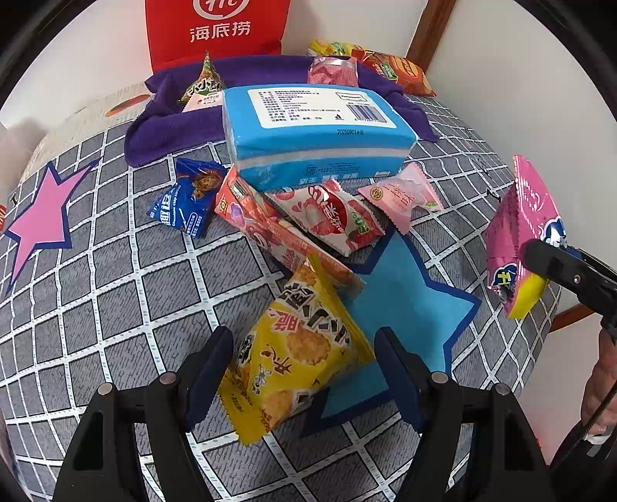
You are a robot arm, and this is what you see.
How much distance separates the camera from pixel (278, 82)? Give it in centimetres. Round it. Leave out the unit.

28

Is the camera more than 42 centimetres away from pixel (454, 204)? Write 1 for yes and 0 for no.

0

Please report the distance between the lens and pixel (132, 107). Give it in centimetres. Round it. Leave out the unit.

22

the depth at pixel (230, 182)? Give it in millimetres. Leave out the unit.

146

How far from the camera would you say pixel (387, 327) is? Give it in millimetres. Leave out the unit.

106

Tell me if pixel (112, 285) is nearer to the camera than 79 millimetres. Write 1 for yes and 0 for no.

0

